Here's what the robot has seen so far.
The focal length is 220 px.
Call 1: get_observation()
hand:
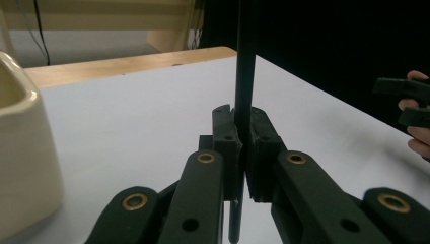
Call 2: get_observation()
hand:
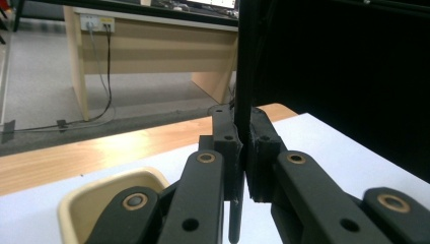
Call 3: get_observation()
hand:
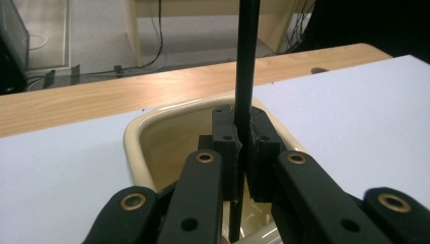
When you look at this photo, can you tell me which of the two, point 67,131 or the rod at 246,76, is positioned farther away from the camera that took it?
point 67,131
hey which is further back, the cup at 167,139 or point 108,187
point 108,187
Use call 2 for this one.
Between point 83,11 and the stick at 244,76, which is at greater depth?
point 83,11
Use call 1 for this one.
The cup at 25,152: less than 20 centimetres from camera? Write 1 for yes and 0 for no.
1
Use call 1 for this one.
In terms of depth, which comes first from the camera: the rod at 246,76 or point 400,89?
the rod at 246,76
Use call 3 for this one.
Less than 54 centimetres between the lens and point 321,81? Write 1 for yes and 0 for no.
1
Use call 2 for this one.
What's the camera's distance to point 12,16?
about 288.0 centimetres
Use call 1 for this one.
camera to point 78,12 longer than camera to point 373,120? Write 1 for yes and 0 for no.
1
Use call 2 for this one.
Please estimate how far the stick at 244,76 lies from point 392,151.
about 124.6 centimetres
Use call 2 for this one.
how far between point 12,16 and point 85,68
about 262.6 centimetres
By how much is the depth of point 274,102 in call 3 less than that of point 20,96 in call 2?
133.8 centimetres
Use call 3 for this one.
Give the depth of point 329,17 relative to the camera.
about 128.7 centimetres
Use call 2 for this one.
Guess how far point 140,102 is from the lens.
about 189.3 centimetres
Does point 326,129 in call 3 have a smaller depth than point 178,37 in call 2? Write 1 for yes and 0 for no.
1
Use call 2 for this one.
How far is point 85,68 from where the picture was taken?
about 135.0 centimetres
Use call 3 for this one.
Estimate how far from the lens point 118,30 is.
about 193.4 centimetres
